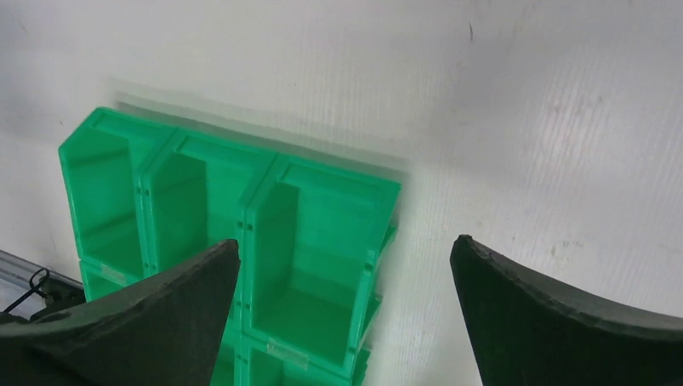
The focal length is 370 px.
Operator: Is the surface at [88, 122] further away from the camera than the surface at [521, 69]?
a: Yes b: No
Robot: a
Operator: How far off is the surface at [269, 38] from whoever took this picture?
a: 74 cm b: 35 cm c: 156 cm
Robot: b
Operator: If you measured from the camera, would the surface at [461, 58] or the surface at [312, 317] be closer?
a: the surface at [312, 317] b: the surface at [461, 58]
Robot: b
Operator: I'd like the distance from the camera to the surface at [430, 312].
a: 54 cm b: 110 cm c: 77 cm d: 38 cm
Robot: d
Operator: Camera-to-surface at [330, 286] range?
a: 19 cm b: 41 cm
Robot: b
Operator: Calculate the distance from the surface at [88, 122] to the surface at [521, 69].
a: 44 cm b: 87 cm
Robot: a
